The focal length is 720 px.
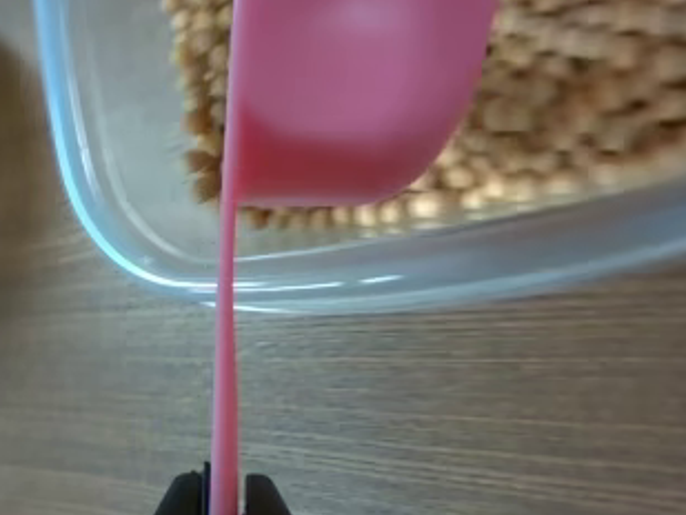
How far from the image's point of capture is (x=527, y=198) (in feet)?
0.500

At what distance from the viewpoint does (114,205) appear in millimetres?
162

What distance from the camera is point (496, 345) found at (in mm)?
198

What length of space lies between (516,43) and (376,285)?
0.066 meters

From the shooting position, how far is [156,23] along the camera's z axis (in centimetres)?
18.4

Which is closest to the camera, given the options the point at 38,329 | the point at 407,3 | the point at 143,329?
the point at 407,3

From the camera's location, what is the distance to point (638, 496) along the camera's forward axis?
0.187 meters

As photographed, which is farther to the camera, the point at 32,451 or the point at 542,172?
the point at 32,451

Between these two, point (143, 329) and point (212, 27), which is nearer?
point (212, 27)

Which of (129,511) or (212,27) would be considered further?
(129,511)

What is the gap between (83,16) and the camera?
16.5 centimetres

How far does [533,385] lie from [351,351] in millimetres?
51

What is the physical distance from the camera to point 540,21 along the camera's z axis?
0.158m

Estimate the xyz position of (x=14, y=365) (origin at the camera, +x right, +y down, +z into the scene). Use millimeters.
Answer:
(-137, 45, 283)

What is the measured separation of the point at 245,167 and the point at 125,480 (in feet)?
0.625

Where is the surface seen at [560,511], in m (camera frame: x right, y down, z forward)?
(0.054, 0.065, 0.195)

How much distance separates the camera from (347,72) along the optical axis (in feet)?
0.348

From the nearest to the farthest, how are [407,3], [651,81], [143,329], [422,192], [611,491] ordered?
[407,3]
[651,81]
[422,192]
[611,491]
[143,329]

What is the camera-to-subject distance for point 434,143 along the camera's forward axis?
119 millimetres

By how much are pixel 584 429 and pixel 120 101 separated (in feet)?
0.463

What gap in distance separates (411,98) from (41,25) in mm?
101

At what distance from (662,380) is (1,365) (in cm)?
24.2

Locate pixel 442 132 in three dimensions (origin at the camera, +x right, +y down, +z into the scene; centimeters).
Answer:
(1.5, -2.0, 11.8)
